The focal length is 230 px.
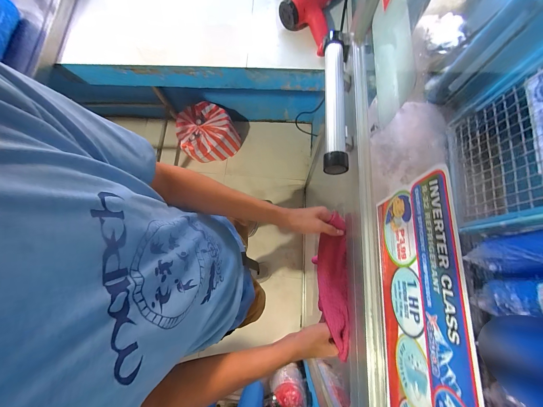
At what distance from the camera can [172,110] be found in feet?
4.944

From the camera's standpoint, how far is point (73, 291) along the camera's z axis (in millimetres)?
173

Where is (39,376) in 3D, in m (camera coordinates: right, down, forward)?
(-0.149, 0.112, 0.149)

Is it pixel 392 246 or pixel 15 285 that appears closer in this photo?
pixel 15 285

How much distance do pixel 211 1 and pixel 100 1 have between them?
392 mm

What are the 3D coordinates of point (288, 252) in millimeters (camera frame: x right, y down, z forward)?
(105, 301, 1419)

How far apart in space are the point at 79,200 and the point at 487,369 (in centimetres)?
172.3

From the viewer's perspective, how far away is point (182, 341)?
0.287 metres

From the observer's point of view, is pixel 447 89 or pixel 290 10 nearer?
pixel 290 10

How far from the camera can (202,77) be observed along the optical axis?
0.719 meters

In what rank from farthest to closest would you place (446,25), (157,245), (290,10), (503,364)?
(446,25) > (503,364) > (290,10) > (157,245)

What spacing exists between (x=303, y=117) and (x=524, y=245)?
4.174ft

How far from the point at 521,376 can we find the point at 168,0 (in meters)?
2.108

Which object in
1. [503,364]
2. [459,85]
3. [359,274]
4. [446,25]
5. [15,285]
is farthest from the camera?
[446,25]

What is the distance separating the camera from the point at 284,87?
75.1cm

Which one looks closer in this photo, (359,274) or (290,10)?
(359,274)

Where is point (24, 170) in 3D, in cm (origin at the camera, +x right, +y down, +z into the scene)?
(-17.8, -2.4, 16.7)

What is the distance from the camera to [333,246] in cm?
47.6

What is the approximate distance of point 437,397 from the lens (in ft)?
0.652

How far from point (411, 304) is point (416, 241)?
0.068 metres

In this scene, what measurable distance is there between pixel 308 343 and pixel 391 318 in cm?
17.8

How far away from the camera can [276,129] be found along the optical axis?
1565mm

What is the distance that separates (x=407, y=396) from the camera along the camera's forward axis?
0.797 feet
